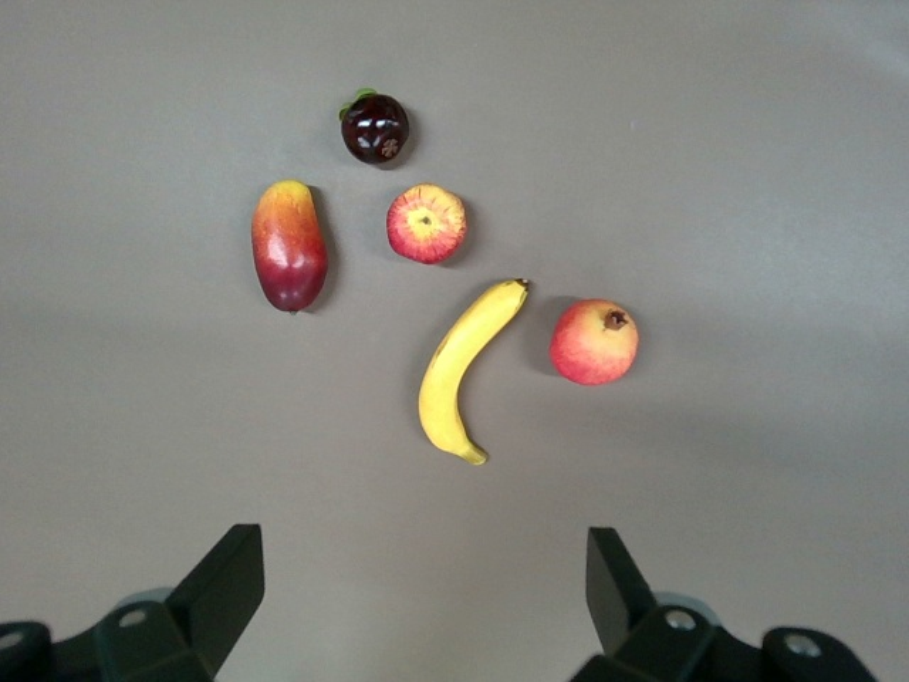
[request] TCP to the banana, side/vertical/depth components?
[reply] 0.048 m right; 0.073 m up; 0.353 m forward
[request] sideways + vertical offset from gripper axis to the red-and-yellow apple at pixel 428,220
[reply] 0.017 m left; 0.143 m up
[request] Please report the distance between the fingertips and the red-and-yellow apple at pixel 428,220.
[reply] approximately 0.354 m
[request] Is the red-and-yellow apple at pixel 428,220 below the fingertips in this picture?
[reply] no
